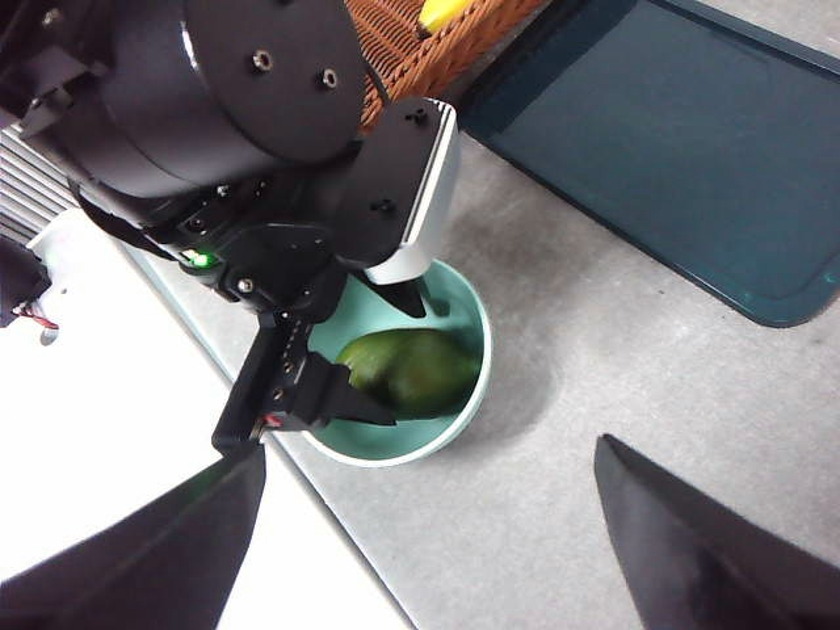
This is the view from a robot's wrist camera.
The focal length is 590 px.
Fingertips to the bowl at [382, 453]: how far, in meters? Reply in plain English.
My estimate: 0.198m.
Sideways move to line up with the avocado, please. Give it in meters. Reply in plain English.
0.009m to the left or so.
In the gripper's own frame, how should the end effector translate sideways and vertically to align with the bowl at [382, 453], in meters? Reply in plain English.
Shift 0.026m to the left and 0.111m down.
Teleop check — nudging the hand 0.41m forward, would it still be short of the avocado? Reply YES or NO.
NO
